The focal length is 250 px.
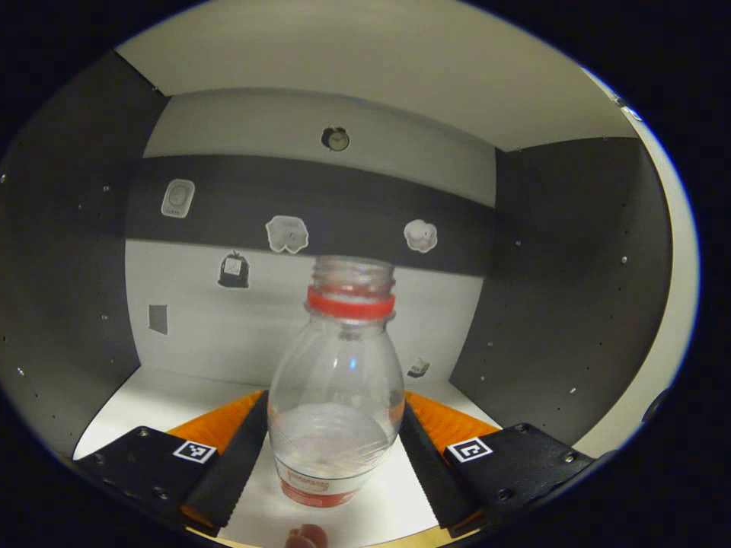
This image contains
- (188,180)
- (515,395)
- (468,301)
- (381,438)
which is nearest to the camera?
(381,438)

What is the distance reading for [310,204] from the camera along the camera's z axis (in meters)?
0.241

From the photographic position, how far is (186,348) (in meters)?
0.238

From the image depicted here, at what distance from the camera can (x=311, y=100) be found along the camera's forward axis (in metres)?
0.209

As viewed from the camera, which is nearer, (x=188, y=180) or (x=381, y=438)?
(x=381, y=438)

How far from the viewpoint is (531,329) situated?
0.246 metres

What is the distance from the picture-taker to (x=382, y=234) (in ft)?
0.902

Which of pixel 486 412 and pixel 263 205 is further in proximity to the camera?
pixel 486 412

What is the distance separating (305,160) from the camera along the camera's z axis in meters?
0.227

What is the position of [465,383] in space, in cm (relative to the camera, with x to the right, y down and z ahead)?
(16.9, 19.8, 33.8)

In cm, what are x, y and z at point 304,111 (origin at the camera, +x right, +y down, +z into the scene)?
(-6.0, -20.9, 21.1)

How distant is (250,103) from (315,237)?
0.666 ft

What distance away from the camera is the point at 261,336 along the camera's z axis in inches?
10.49

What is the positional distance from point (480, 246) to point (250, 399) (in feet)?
1.113

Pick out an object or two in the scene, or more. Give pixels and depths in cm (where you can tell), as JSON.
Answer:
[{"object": "clear plastic bottle", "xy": [338, 365]}, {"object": "white shelf", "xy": [151, 403], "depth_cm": 16.5}]

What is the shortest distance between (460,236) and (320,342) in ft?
0.900

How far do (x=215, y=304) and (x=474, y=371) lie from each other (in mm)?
379

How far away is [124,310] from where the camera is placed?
18.7cm
